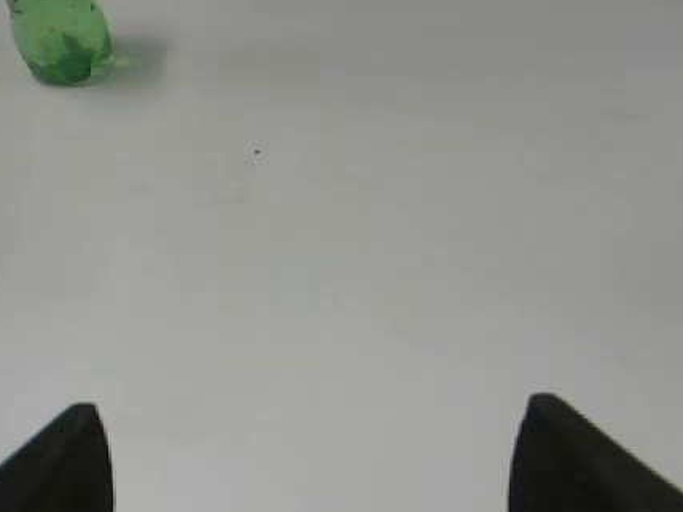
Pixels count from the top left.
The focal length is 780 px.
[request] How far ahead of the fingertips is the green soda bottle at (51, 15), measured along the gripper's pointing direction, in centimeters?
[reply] Something like 40.7 centimeters.
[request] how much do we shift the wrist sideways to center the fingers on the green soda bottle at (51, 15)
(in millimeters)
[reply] Something like 151 millimeters left.
